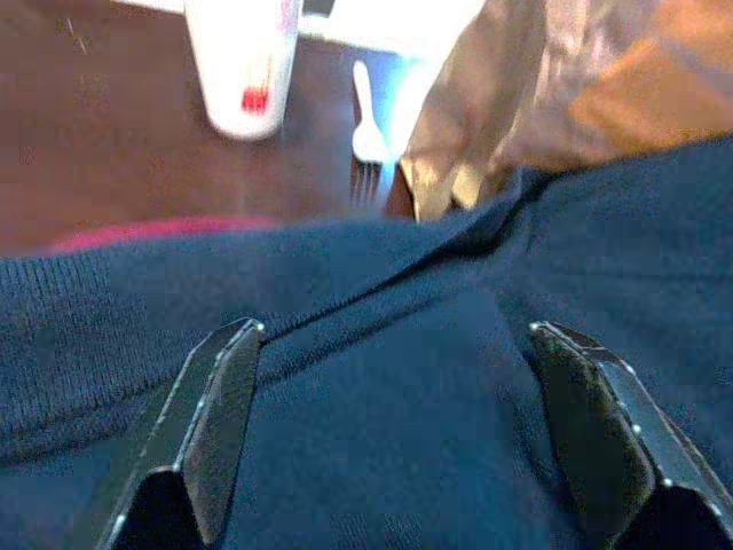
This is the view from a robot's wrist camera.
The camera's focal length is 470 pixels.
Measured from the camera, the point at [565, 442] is 9 centimetres away.
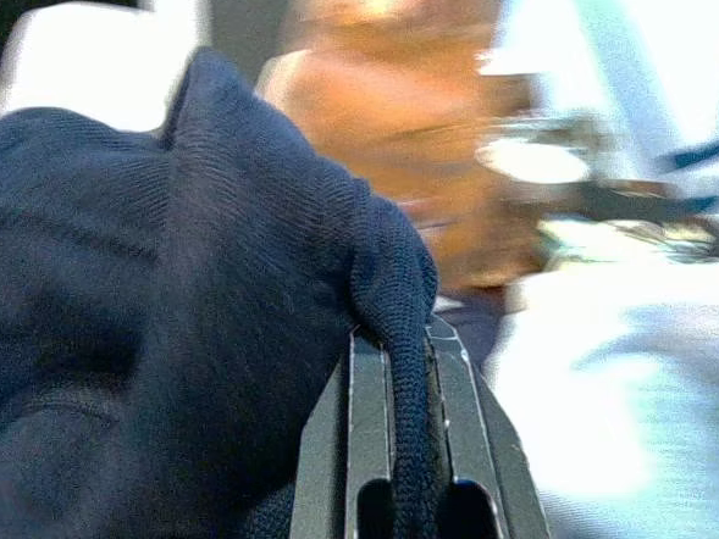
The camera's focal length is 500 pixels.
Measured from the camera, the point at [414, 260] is 10 centimetres away.
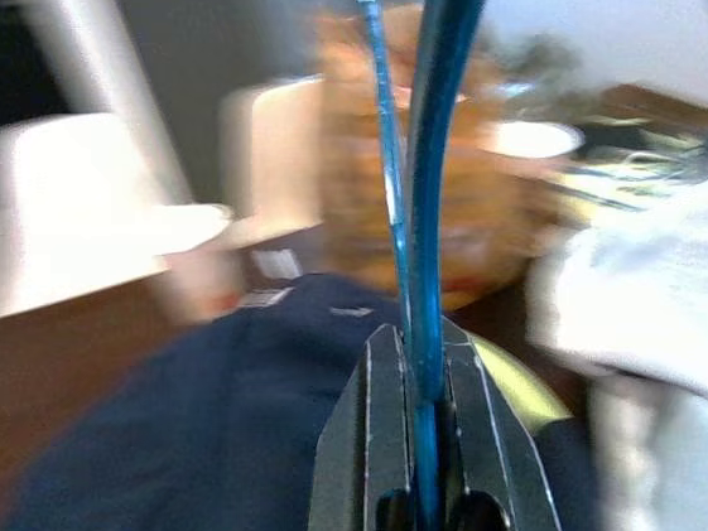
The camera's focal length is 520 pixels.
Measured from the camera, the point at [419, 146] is 6 centimetres away.
